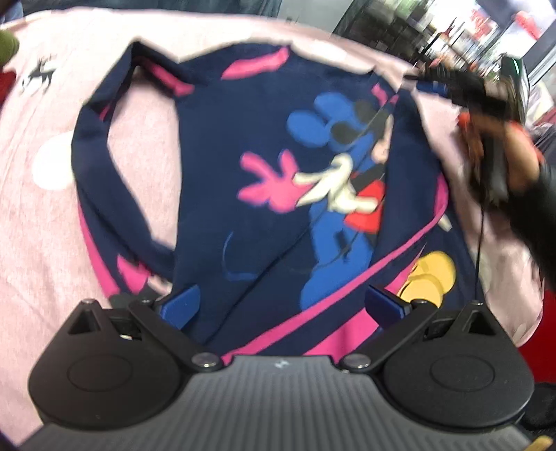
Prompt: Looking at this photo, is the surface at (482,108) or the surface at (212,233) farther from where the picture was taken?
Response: It's the surface at (482,108).

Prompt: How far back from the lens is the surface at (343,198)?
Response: That's 0.258 m.

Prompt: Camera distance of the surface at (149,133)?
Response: I'd say 0.216 m.

